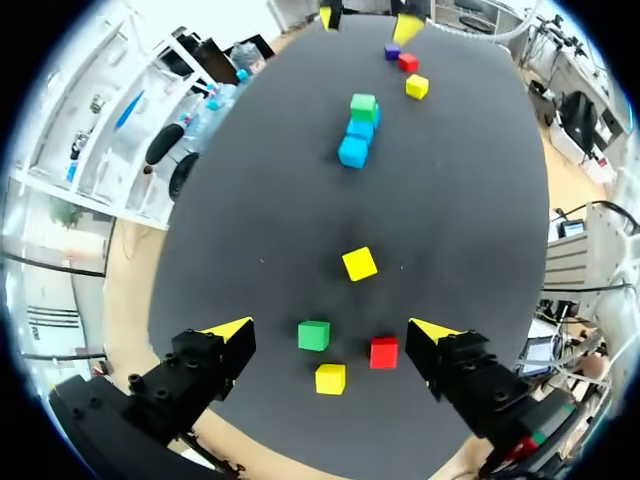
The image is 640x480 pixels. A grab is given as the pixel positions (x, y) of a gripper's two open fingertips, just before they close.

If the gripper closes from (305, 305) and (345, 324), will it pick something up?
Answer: No

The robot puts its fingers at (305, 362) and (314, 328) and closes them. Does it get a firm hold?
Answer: No

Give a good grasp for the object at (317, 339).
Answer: [[296, 330], [337, 335]]

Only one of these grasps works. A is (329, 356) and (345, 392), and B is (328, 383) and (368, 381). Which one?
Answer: A

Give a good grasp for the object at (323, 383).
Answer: [[313, 374], [353, 376]]

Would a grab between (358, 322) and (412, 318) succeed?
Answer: No

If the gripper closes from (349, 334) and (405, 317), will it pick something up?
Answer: No

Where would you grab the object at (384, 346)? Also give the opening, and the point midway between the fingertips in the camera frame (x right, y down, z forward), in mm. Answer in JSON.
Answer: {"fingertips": [[362, 349], [404, 349]], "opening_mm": 52, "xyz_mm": [65, 127, 225]}

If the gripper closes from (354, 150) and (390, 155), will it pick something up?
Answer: No

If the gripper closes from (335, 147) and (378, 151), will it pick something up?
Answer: Yes

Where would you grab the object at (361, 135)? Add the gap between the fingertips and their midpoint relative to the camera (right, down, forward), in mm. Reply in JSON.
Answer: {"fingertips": [[343, 122], [381, 126]], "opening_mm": 55, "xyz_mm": [45, -169, 260]}

